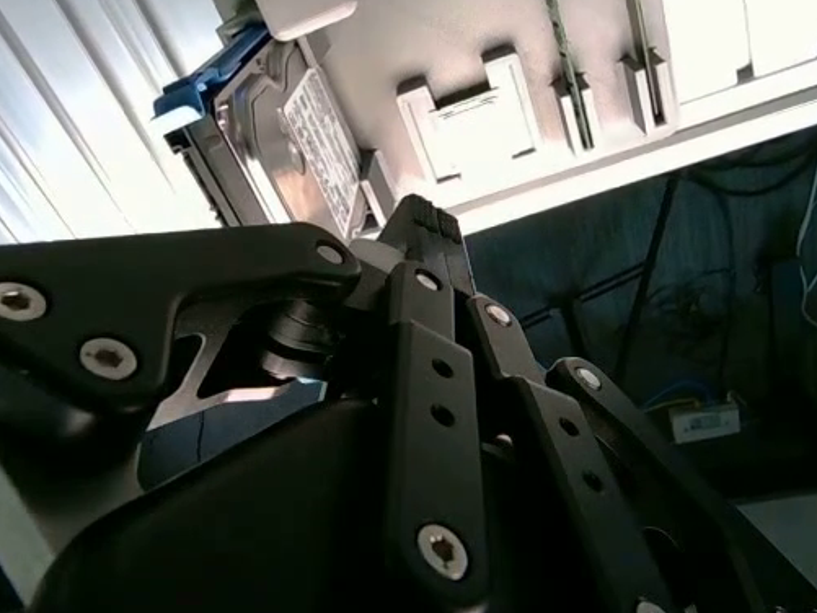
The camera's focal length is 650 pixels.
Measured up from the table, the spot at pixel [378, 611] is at 12.3 inches.
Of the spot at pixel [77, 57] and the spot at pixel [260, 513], the spot at pixel [77, 57] is lower.
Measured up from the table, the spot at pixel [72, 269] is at 11.0 inches.
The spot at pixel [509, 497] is 11.4 inches above the table.
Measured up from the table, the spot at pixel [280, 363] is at 10.2 inches.
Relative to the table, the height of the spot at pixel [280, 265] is 10.2 inches.
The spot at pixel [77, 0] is 0.0 inches above the table.
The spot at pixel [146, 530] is 12.2 inches above the table.
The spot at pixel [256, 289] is 10.5 inches above the table.
